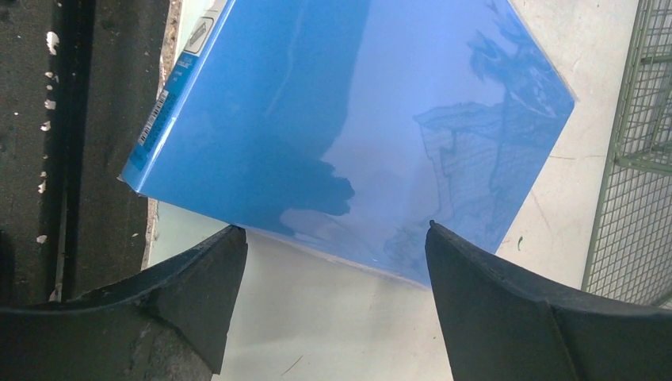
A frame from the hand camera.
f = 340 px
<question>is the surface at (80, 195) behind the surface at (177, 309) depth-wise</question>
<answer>Yes</answer>
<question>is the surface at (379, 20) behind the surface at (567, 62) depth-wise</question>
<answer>No</answer>
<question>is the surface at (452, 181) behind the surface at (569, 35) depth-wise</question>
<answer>No</answer>
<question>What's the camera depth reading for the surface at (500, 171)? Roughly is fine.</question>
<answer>Its depth is about 214 mm.</answer>
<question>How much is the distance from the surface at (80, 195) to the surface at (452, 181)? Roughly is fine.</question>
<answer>approx 176 mm</answer>
